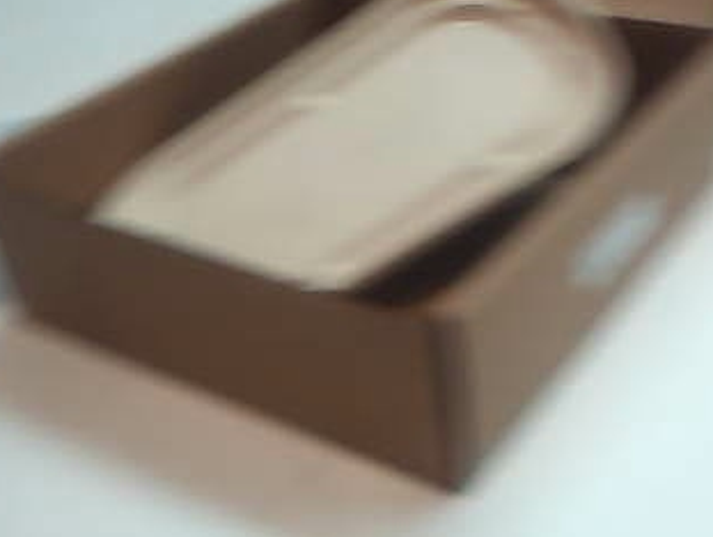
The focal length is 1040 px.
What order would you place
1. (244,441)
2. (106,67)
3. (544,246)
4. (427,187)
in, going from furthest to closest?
(106,67)
(427,187)
(244,441)
(544,246)

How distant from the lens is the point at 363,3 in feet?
1.494

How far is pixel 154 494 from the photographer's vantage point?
12.23 inches

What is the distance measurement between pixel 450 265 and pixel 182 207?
102 millimetres

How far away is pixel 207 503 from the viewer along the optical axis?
0.999 feet

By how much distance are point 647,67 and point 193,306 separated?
0.198 meters

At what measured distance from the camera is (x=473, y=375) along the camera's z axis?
268 millimetres

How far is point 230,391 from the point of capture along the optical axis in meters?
0.334

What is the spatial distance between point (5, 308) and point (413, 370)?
196 millimetres

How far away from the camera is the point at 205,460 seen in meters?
0.319

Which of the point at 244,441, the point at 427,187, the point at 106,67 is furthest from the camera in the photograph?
the point at 106,67

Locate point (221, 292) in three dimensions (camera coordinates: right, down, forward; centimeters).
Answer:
(-3.9, 0.7, 31.0)

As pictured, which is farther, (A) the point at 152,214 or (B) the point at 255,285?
(A) the point at 152,214

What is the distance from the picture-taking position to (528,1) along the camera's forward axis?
1.344 feet

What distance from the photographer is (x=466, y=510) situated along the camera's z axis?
0.934 ft

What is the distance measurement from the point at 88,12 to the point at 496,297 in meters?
0.475

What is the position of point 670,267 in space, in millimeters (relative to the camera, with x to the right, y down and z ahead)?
(110, 0, 358)

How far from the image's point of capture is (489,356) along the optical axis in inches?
10.67

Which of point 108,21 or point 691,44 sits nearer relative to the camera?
point 691,44

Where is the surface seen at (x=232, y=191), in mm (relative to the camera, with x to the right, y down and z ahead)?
(-45, -28, 391)

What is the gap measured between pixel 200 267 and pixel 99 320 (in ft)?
0.206

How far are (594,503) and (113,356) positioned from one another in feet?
0.575

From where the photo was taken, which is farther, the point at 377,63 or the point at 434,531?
the point at 377,63
